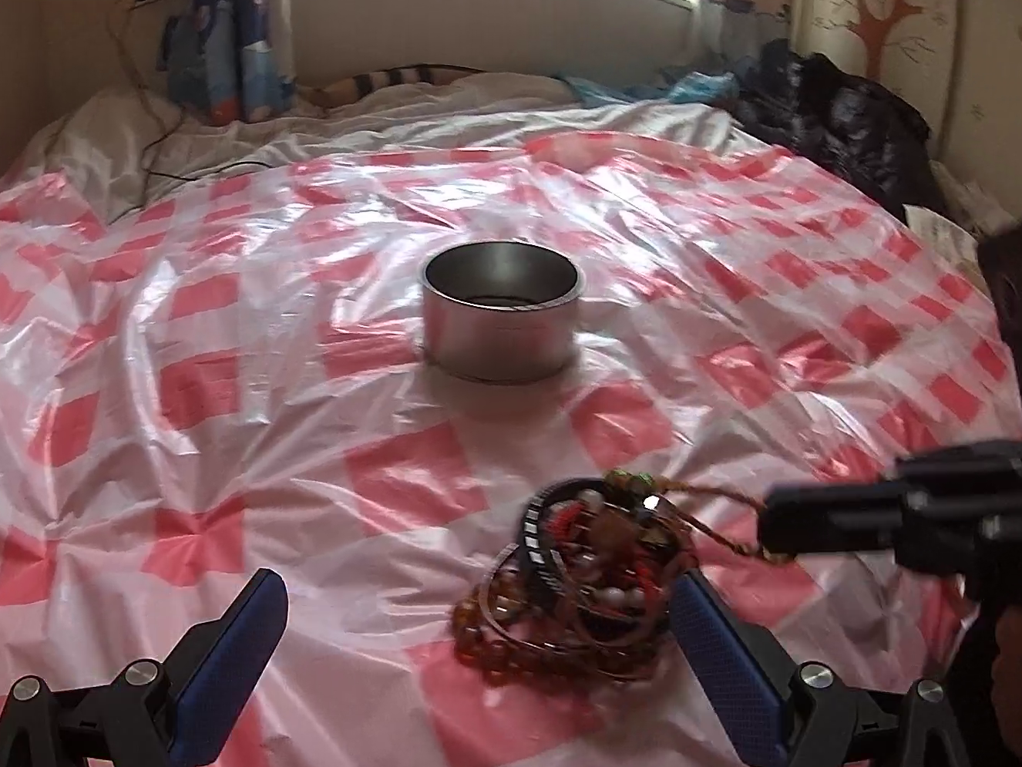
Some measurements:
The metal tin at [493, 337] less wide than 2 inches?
no

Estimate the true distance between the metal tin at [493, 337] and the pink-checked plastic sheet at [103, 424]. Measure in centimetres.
24.3 centimetres

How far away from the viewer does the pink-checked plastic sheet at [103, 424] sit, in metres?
0.227 metres

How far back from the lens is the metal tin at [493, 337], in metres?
0.244 metres

